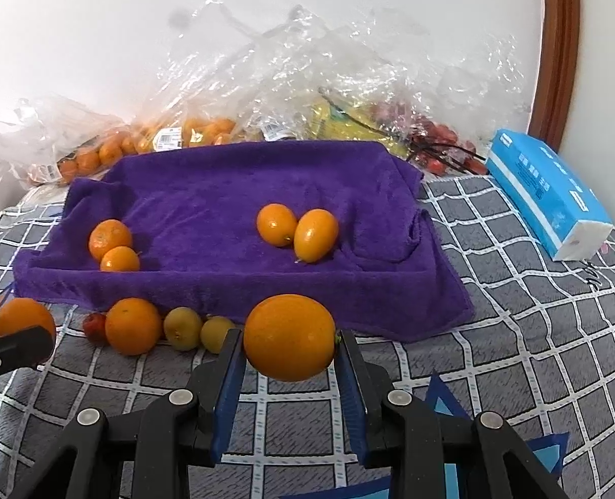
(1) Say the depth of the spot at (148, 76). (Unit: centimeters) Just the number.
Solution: 41.1
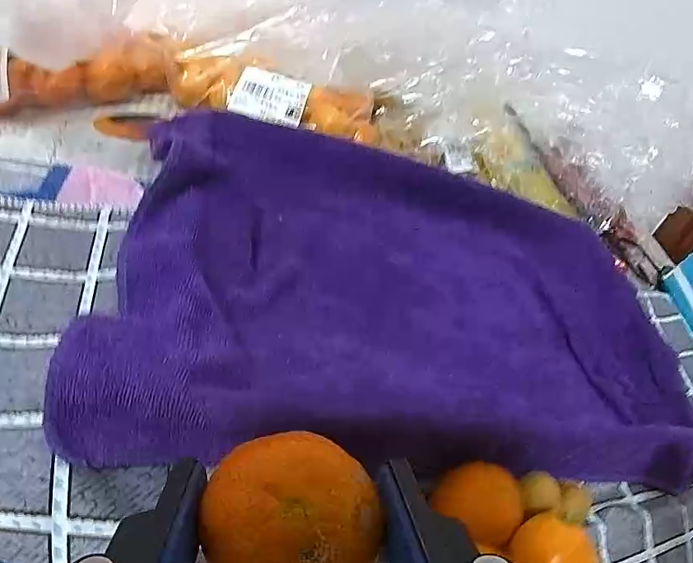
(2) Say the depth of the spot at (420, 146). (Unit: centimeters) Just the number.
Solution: 38.9
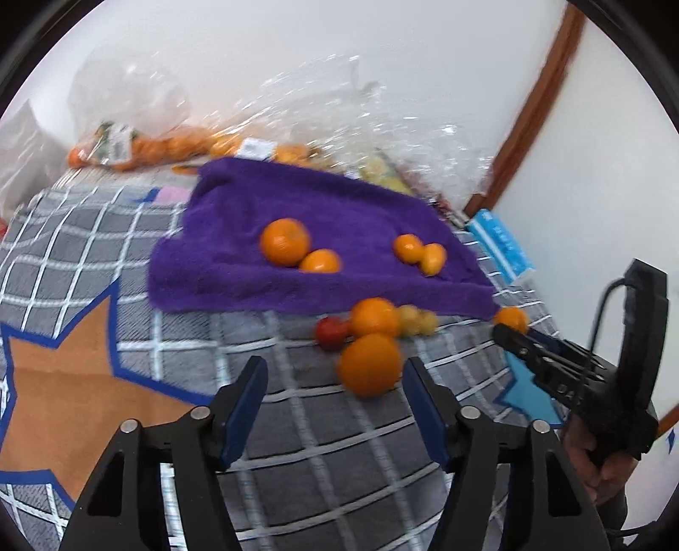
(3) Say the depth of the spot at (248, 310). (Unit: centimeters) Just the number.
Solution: 18.1
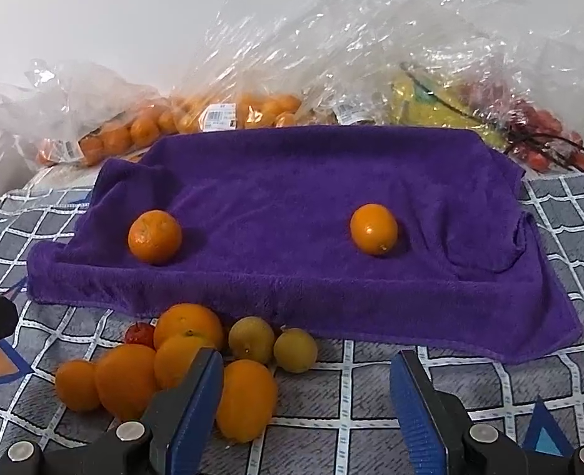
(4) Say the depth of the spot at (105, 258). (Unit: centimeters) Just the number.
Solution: 27.9
